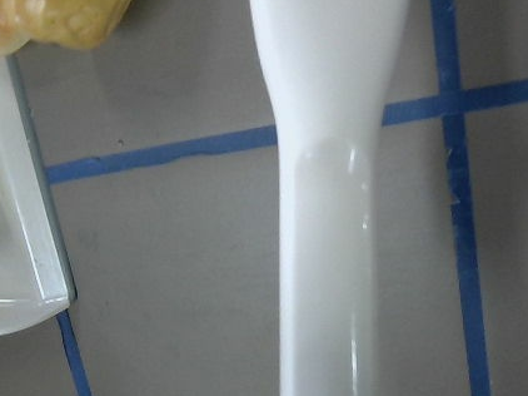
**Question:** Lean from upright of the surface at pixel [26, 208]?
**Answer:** 86 deg

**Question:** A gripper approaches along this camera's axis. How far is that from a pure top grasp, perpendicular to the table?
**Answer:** 21 deg

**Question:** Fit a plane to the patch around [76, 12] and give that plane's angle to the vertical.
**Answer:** 62 deg

